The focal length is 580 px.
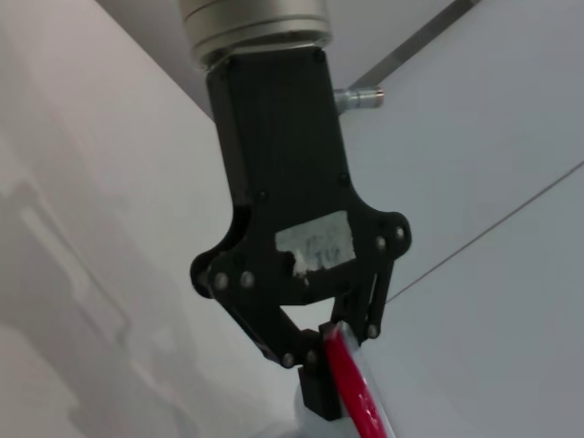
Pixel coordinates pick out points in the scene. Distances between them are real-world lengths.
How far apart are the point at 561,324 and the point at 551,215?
0.417ft

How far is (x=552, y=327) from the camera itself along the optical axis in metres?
0.548

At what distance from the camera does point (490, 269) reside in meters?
0.620

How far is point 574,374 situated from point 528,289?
3.85 inches

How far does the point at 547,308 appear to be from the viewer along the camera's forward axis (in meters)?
0.561

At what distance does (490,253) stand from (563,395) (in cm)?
17.0

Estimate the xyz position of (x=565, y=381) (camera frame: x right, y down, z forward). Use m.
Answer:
(0.243, 0.144, 0.514)

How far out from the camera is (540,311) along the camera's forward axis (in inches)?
22.19

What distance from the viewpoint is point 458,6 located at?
0.870 metres

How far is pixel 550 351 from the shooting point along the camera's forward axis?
1.763 ft

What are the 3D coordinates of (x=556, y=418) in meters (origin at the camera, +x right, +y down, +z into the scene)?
(0.230, 0.173, 0.502)

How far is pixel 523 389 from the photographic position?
0.532 metres

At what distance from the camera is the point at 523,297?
0.582m

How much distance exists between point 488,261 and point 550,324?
99 millimetres
